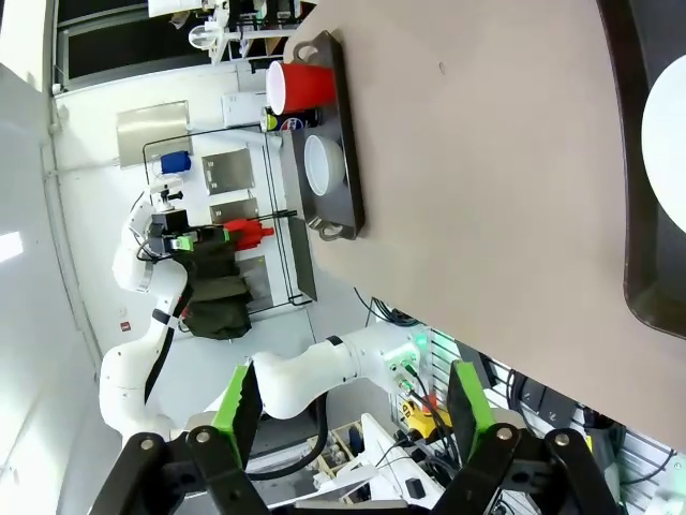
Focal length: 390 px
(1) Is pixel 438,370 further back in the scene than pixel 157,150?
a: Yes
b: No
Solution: b
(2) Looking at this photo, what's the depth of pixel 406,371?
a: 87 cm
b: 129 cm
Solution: a
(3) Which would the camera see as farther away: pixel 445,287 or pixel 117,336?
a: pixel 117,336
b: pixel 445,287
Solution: a
